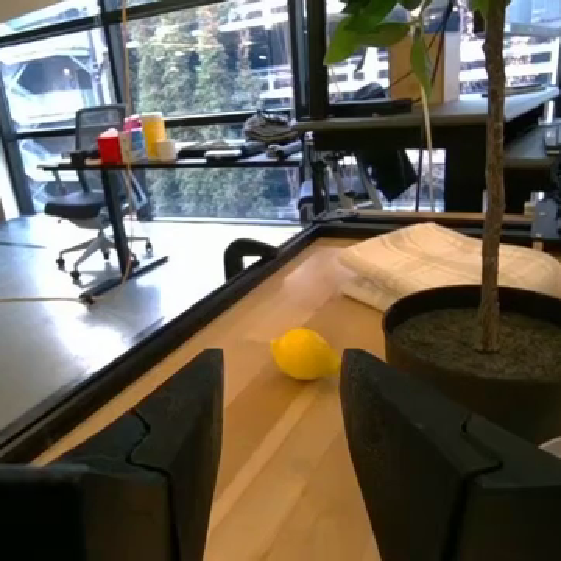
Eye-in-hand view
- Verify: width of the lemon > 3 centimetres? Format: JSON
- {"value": true}
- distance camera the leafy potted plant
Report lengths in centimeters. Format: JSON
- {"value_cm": 26.9}
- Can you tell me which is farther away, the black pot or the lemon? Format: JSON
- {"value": "lemon"}
